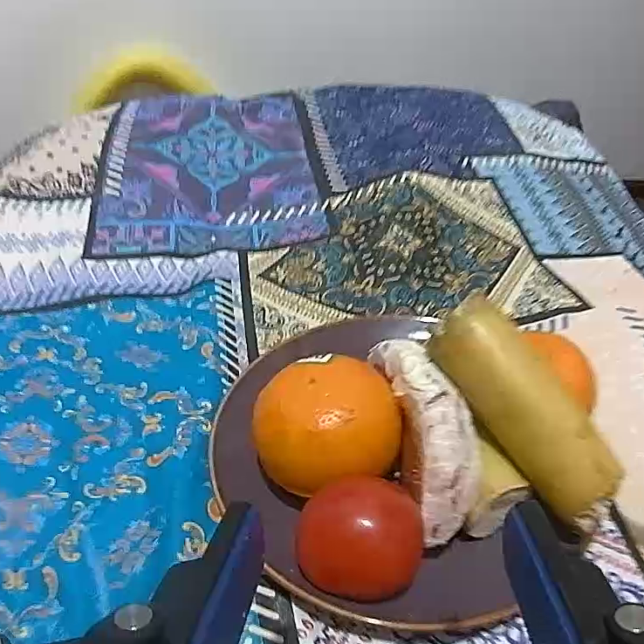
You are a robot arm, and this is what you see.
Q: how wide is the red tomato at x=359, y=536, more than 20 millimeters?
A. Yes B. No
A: A
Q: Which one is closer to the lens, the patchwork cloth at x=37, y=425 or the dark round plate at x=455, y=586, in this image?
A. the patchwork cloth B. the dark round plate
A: B
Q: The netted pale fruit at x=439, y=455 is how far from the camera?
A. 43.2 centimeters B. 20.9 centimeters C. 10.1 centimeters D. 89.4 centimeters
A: B
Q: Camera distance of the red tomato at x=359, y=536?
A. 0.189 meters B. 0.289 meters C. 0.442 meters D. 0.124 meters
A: A
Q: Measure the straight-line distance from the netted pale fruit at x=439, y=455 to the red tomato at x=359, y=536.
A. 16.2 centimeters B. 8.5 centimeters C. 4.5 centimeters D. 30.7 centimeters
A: C
